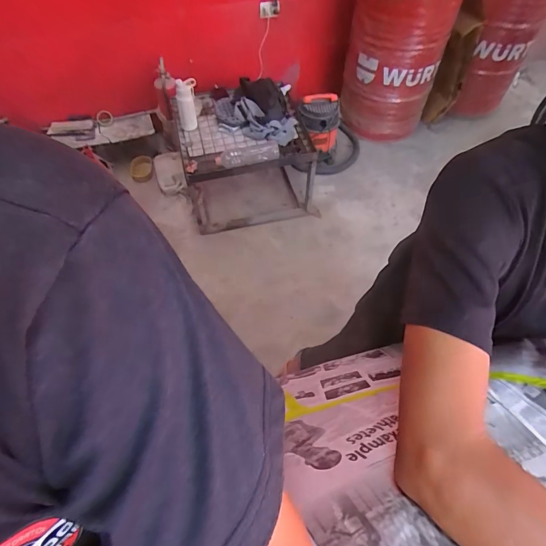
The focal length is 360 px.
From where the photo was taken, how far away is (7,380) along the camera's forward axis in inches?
4.63

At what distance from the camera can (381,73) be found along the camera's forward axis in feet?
6.53

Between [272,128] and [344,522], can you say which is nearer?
[344,522]

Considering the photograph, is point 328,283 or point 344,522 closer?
point 344,522

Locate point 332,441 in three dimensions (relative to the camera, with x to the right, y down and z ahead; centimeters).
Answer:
(6.6, 18.7, 39.9)

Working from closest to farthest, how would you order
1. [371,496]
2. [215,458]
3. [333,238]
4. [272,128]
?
1. [215,458]
2. [371,496]
3. [272,128]
4. [333,238]

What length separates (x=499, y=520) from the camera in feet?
0.85

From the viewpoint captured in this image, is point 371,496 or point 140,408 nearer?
point 140,408

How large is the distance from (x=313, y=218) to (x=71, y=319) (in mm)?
1910

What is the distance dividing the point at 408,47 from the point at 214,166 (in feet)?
4.01

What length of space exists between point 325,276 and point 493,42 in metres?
1.73

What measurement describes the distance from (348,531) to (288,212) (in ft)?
5.89

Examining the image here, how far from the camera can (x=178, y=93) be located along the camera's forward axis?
60.55 inches

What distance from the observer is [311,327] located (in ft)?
5.68

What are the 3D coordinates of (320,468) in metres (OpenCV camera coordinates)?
(0.048, 0.195, 0.359)

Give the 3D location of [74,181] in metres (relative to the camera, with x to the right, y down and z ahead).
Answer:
(-0.075, -0.035, 0.137)

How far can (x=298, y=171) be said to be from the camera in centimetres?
213.5

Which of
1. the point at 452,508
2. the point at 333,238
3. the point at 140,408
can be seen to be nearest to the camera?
the point at 140,408

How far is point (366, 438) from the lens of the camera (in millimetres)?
390

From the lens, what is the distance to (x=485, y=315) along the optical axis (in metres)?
0.33

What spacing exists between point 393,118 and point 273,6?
98.0cm

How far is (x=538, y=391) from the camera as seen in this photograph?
48.7 centimetres

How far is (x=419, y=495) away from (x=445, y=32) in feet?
7.50
